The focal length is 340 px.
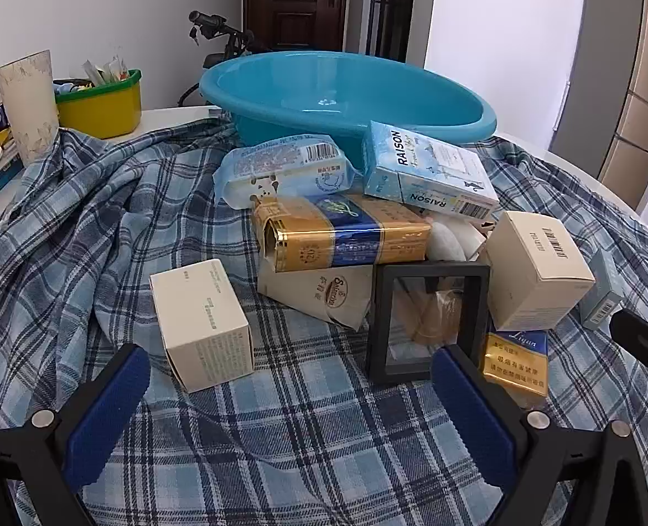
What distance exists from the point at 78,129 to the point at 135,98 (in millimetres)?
102

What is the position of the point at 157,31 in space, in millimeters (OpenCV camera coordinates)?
(-733, -1059, 1143)

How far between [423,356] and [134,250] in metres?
0.23

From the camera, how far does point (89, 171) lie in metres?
0.25

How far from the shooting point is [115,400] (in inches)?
2.95

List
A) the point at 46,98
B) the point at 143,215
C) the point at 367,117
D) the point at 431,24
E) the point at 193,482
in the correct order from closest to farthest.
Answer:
the point at 193,482, the point at 143,215, the point at 46,98, the point at 367,117, the point at 431,24

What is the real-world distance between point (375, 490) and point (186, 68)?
2095 millimetres

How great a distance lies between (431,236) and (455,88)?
1.073ft

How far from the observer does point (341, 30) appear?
3.39 metres

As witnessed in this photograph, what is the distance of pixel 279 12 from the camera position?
3.18 metres

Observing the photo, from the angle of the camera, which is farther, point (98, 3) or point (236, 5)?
point (236, 5)

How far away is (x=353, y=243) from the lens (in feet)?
0.53

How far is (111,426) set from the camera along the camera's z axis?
0.07 metres

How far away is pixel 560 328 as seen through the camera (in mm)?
234

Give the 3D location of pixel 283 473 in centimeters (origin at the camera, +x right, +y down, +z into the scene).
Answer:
(-1.8, 10.5, 14.5)

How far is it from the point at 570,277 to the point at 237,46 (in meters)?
1.16

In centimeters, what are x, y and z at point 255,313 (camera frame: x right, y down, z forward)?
(-4.4, 3.3, 21.8)

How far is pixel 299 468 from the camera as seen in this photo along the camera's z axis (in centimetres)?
15.3

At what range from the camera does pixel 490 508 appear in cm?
13.6

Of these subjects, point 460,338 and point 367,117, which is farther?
point 367,117

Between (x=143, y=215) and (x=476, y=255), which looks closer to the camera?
(x=476, y=255)

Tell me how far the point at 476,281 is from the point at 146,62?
4.958 ft

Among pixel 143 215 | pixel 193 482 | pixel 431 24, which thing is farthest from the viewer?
pixel 431 24
